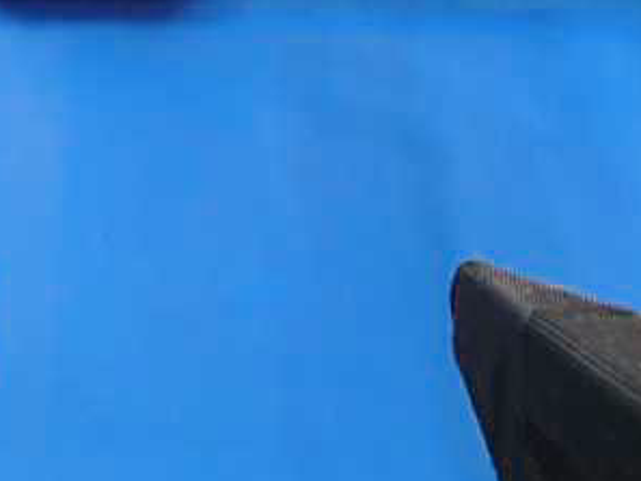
estimated 3D distance, point (348, 380) to point (33, 404) - 11 centimetres
point (495, 313) distance to camera - 15 centimetres
camera-to-point (221, 171) distance - 56 centimetres
point (348, 380) observed depth - 49 centimetres
nearest pick (point (614, 29), point (83, 294)) - point (83, 294)
